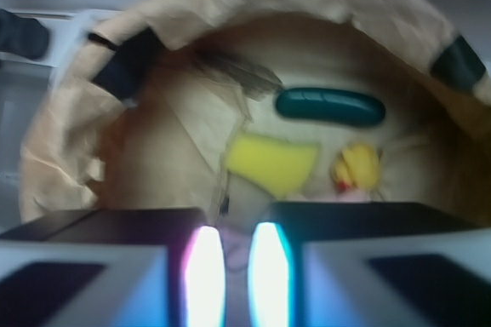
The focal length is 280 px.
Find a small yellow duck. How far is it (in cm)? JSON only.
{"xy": [356, 168], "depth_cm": 18.2}
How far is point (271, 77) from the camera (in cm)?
20.2
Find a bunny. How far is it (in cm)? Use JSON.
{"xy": [236, 246], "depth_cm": 21.4}
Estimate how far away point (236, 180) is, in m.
0.22
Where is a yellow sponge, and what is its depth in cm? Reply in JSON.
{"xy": [271, 163], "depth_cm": 21.0}
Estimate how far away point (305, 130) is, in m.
0.21
